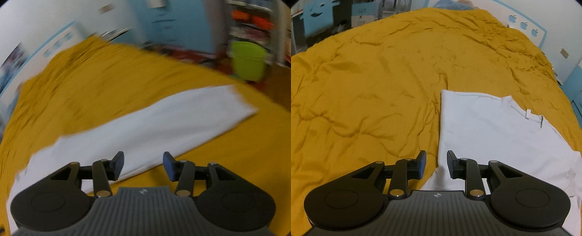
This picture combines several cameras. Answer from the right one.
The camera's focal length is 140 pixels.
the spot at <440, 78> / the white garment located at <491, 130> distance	18.8 centimetres
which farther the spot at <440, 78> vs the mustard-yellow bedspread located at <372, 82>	the spot at <440, 78>
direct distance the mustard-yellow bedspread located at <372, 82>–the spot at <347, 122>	12.1 centimetres
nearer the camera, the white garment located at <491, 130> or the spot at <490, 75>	the white garment located at <491, 130>
